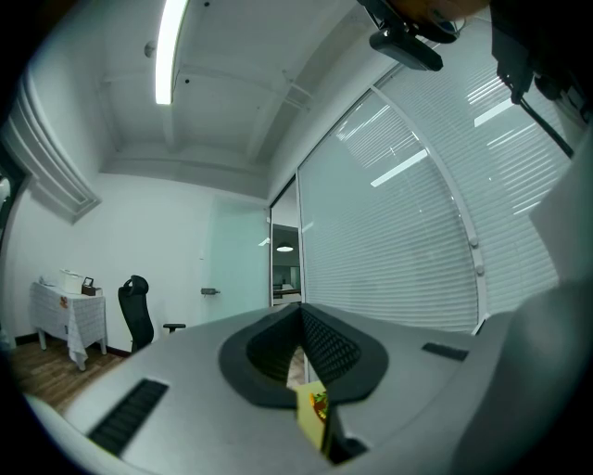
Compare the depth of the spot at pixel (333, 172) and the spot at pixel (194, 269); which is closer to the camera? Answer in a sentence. In the depth comparison of the spot at pixel (333, 172) and the spot at pixel (194, 269), the closer one is the spot at pixel (333, 172).
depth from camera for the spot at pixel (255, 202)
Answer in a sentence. As far as I can tell, the spot at pixel (255, 202) is 2.01 metres from the camera.
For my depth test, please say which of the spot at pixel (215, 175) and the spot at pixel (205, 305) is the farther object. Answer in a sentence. Between the spot at pixel (215, 175) and the spot at pixel (205, 305), the object deeper in the scene is the spot at pixel (215, 175).
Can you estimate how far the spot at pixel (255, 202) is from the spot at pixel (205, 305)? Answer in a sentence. Taking depth into account, the spot at pixel (205, 305) and the spot at pixel (255, 202) are 1.52 metres apart.
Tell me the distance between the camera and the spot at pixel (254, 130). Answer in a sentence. In camera coordinates, the spot at pixel (254, 130) has a depth of 1.79 metres.
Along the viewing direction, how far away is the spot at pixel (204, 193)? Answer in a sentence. From where the picture was taken, the spot at pixel (204, 193) is about 1.66 metres away.
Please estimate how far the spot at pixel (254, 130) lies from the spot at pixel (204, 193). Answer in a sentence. The real-world distance between the spot at pixel (254, 130) and the spot at pixel (204, 193) is approximately 1.22 metres.
